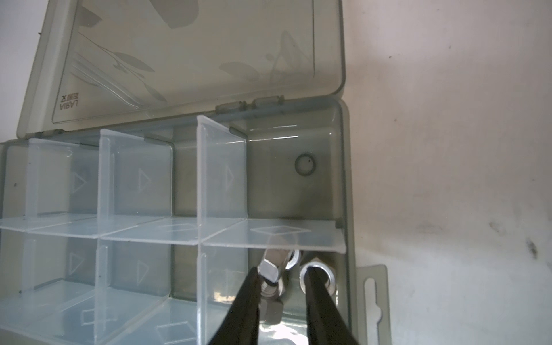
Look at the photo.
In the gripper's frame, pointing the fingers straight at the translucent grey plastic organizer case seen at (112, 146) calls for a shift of 11 cm left and 5 cm up.
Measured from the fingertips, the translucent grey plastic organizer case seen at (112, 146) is 13 cm away.
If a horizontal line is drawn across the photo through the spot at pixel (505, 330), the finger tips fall above it.
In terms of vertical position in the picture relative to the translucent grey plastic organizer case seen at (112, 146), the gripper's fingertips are further down.
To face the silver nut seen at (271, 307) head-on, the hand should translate 1 cm left and 4 cm down.
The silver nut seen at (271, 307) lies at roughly 12 cm from the camera.
